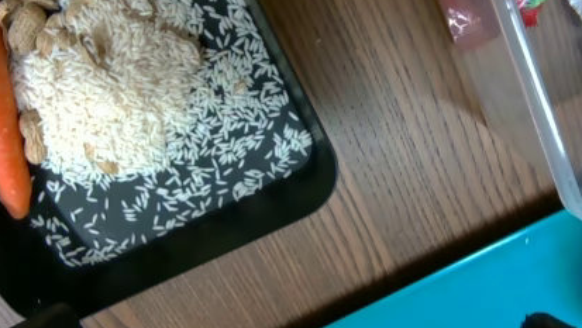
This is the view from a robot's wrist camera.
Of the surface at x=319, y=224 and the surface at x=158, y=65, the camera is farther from the surface at x=319, y=224.
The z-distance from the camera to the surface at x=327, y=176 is 24.3 centimetres.
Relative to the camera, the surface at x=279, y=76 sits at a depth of 24.1 centimetres.
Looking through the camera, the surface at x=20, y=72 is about 23.3 centimetres away.
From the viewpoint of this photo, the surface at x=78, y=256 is 27.2 centimetres away.
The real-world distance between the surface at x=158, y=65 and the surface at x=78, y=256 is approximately 12.7 centimetres.
